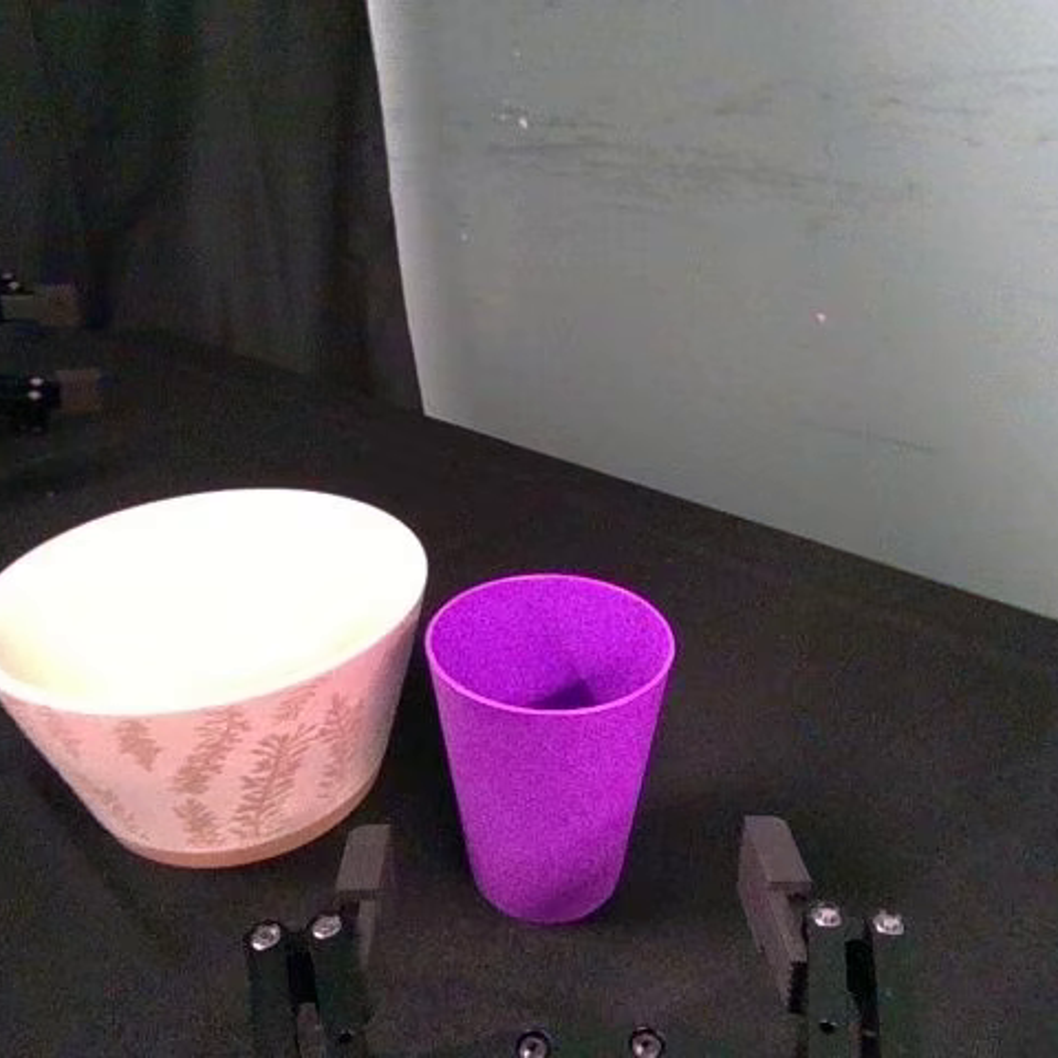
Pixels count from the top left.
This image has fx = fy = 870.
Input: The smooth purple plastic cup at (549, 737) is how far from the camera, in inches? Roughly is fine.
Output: approx. 8 inches
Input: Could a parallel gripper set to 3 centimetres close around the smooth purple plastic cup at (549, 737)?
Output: no
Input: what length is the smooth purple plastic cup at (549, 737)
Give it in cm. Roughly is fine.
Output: approx. 10 centimetres
